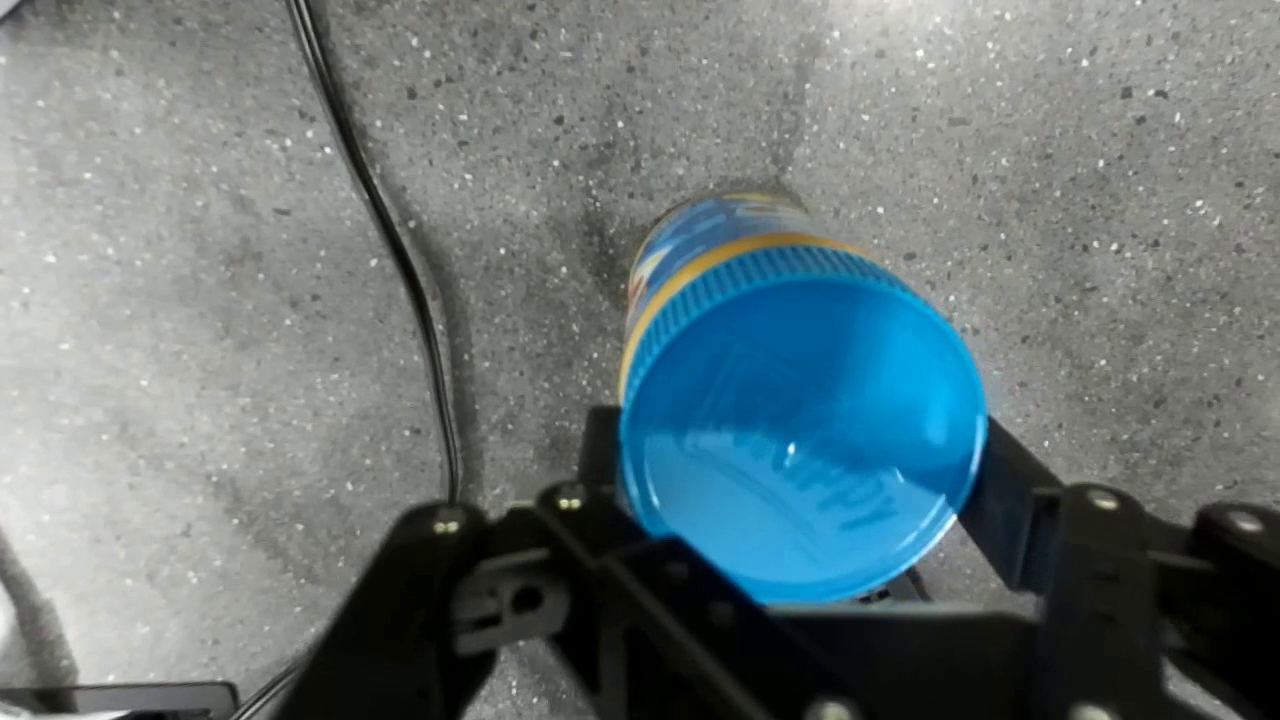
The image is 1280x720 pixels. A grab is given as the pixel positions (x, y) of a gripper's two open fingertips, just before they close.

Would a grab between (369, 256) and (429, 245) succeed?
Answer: Yes

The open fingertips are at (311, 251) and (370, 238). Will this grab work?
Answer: No

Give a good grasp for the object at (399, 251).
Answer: [[376, 284], [451, 266]]

